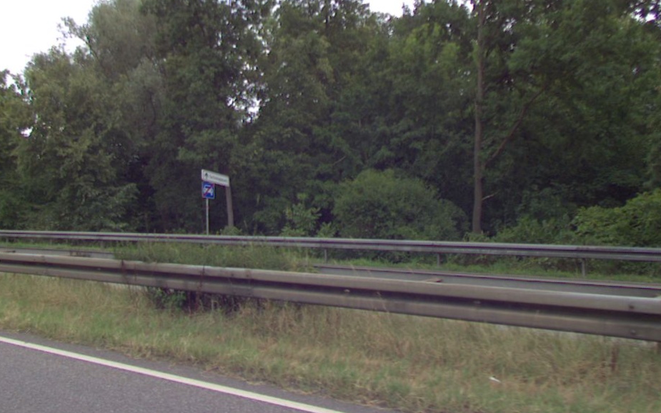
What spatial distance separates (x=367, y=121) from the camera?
40401 millimetres

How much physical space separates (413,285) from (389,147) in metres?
30.0

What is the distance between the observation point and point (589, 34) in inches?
1072

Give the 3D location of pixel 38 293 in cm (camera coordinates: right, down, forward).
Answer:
(-404, 117, 957)

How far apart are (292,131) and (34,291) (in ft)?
96.0

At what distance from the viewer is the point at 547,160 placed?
3693 centimetres

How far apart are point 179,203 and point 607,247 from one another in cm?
3254

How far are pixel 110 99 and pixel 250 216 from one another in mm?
10307

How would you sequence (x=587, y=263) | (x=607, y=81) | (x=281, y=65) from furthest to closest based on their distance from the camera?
(x=281, y=65) > (x=607, y=81) > (x=587, y=263)

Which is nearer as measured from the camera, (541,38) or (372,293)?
(372,293)

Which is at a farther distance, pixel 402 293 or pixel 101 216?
pixel 101 216

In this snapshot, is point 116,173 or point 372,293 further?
point 116,173

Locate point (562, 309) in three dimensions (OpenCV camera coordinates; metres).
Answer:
(1.77, 0.76, 5.70)

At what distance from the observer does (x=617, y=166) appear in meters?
40.8

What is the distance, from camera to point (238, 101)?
35.2m

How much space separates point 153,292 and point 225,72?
2670cm

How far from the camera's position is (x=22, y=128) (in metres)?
37.2

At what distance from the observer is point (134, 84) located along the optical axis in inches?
1579

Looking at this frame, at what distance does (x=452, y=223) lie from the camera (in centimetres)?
2813

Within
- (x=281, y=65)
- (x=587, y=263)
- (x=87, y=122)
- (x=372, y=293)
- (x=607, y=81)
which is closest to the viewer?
(x=372, y=293)

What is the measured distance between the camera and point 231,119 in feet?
134

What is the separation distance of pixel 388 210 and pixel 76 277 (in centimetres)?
1759

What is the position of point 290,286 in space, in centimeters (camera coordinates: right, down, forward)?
(-42, 80, 729)
